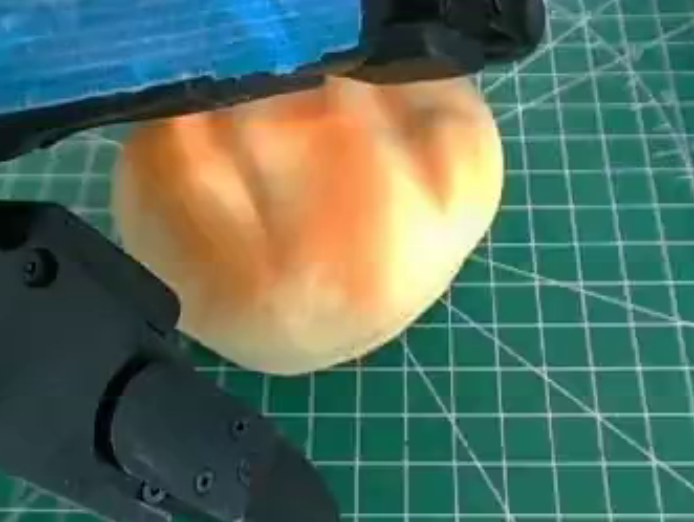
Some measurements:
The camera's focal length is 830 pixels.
Is the spot at pixel column 537, row 374 less than 100 mm out from the lens? Return a boolean.
=> False
Tell me the distance from the viewpoint to the roll at column 313, row 214.
=> 140 mm or so.
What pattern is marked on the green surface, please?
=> White grid with diagonal lines
Range to the spot at pixel column 502, row 101?
=> 202 mm, roughly.
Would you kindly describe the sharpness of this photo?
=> The photo is somewhat soft and blurry, with fine detail smeared.
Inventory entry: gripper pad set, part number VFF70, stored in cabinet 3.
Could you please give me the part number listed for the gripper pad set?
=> VFF70
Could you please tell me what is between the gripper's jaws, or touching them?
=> A rounded, bread-like item
